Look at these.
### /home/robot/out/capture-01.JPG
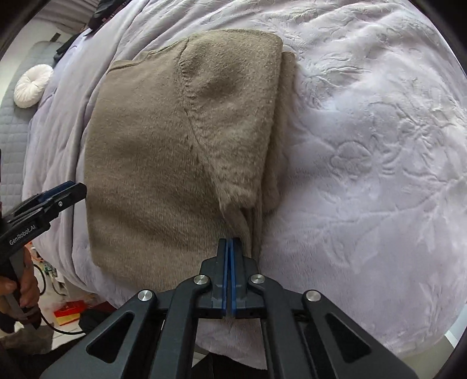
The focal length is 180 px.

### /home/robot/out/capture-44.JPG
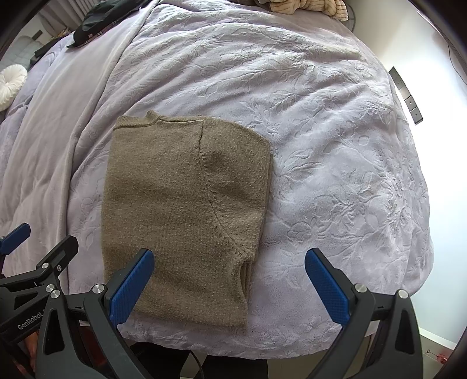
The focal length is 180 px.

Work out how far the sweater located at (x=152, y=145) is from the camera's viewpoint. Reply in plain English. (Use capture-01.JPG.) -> 13.9 centimeters.
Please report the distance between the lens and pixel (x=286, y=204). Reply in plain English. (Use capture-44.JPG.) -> The depth is 21.8 centimeters.
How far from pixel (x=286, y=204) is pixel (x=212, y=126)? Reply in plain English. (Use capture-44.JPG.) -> Approximately 14.1 centimeters.
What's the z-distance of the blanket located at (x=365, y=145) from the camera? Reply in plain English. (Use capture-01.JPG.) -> Its depth is about 11.0 centimeters.
